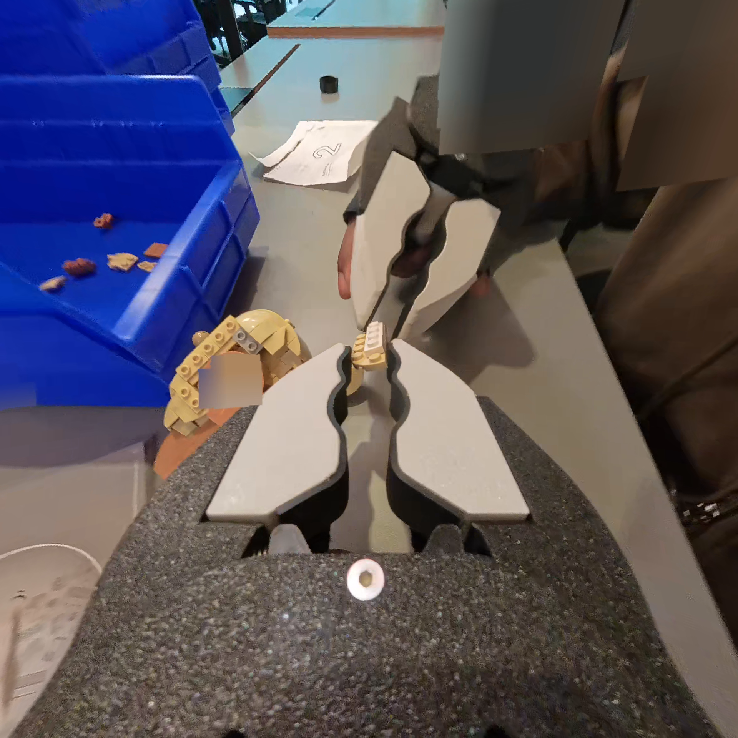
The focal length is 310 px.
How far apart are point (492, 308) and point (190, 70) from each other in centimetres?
40.4

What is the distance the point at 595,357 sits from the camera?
23.3 cm

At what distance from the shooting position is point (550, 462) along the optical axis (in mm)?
74

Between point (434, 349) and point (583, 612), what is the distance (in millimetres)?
199

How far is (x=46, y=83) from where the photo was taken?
0.22 m

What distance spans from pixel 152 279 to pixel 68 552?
152mm

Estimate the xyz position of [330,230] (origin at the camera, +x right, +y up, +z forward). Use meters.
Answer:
(-0.041, 0.150, 0.335)

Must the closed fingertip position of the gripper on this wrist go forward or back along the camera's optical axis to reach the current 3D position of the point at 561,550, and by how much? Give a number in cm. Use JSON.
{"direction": "back", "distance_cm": 8.7}

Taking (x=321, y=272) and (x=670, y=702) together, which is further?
(x=321, y=272)

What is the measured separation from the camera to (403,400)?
0.10m

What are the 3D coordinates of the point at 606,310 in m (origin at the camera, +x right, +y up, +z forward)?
(0.208, 0.051, 0.271)

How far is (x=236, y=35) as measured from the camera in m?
1.07

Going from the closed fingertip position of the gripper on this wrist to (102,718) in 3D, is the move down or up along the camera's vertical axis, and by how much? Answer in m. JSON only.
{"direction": "down", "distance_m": 0.052}

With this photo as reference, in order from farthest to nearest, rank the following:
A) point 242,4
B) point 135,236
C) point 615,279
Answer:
point 242,4 → point 135,236 → point 615,279

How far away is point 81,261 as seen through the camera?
0.25m

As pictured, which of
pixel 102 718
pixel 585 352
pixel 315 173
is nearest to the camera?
pixel 102 718

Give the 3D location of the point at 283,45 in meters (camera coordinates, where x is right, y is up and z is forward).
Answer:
(-0.321, 1.212, 1.162)

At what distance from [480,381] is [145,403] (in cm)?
23.1

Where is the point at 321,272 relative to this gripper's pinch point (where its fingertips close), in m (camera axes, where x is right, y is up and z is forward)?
(-0.045, 0.083, 0.151)

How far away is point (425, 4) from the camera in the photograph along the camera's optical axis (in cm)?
153.2

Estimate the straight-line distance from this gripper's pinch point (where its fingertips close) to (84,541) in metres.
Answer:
0.18

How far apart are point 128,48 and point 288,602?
40.9cm

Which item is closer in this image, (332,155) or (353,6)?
(332,155)

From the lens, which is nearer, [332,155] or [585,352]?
[585,352]

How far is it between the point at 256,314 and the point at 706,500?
11.08 inches

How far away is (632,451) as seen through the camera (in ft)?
0.63

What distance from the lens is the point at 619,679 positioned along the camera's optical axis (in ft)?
0.13
